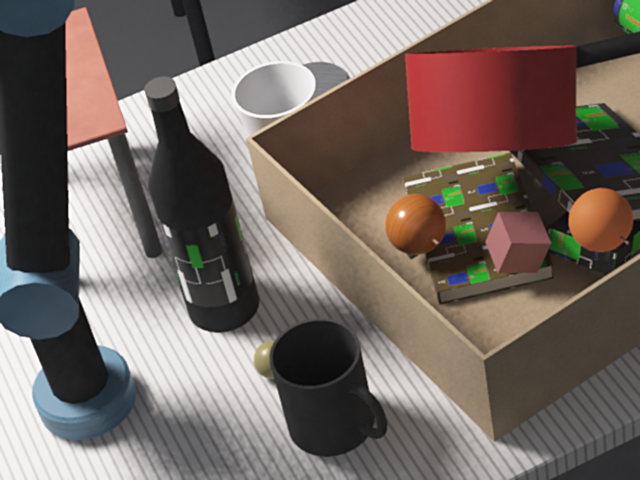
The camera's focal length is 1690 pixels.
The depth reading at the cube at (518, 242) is 1.66 m.
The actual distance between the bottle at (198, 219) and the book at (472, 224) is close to 0.31 m.
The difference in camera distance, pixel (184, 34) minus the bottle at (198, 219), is 1.54 m.
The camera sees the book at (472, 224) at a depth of 1.75 m.
